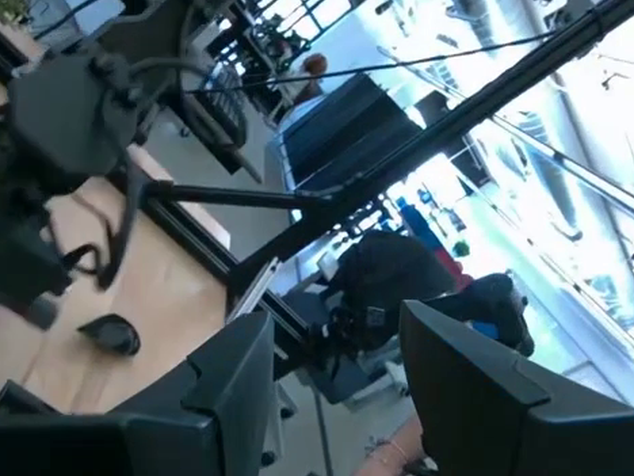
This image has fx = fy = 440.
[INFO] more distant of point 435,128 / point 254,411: point 435,128
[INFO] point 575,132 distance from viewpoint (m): 4.29
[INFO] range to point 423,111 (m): 4.98
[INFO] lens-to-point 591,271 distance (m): 4.81
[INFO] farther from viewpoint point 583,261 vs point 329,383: point 583,261
